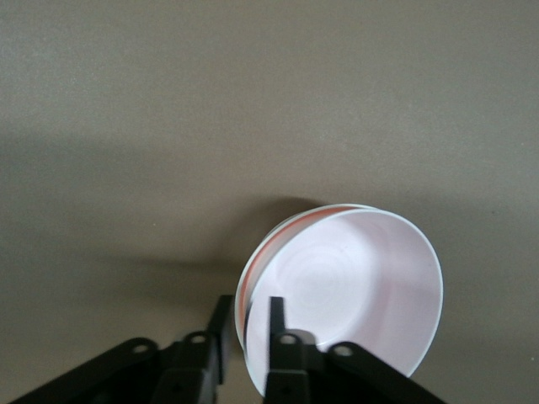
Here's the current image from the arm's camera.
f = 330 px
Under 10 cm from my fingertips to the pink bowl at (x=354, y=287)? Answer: Yes.
